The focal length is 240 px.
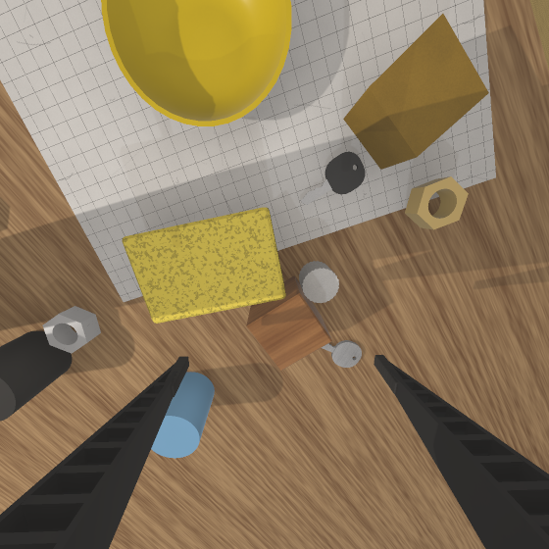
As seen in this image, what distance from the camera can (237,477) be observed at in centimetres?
26.7

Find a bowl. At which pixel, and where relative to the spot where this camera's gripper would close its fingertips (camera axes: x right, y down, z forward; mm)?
(200, 54), offset (-53, -194, 16)

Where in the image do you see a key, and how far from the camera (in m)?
(344,353), 0.220 m

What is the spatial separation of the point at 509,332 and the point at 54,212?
408 millimetres

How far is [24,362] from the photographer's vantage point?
185 mm

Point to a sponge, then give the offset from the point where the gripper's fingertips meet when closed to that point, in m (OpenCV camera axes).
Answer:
(207, 265), offset (-0.050, -0.057, 0.021)

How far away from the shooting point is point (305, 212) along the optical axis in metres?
0.186

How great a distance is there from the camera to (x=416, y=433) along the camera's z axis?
0.828 ft

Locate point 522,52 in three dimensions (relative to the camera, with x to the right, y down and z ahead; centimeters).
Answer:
(16.9, -15.2, 16.1)

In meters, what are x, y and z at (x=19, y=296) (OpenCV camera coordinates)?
(-0.223, 0.019, 0.205)

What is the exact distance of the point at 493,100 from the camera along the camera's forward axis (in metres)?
0.169

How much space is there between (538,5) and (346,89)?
4.836 feet

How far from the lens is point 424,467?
26.6cm

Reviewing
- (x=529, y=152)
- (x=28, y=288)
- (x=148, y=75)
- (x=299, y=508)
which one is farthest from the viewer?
(x=299, y=508)

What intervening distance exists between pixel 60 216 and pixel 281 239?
17.7cm

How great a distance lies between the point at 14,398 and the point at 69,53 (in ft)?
0.803

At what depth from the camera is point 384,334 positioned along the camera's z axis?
8.63 inches

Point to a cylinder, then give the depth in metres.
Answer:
(185, 417), 0.183 metres

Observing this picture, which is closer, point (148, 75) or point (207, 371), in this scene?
point (148, 75)

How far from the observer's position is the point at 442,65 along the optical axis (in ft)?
0.401

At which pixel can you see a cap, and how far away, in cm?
(319, 281), 17.9 cm

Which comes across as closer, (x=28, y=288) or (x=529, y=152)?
(x=529, y=152)

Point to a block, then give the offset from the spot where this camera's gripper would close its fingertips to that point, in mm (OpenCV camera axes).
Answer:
[288,326], offset (5, -13, 28)
